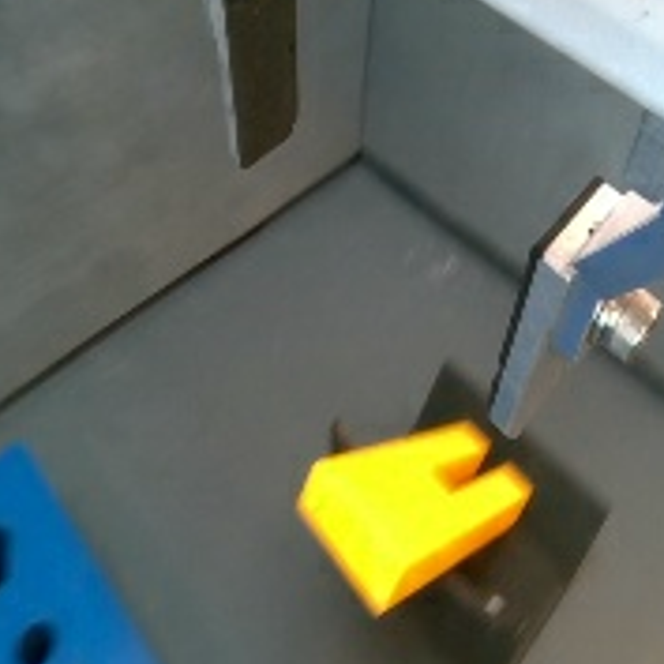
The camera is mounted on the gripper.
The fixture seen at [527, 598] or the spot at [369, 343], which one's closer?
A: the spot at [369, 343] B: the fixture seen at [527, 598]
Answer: B
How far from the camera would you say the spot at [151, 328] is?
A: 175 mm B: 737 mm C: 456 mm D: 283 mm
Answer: C
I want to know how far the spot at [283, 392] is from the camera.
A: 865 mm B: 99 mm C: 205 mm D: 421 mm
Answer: D
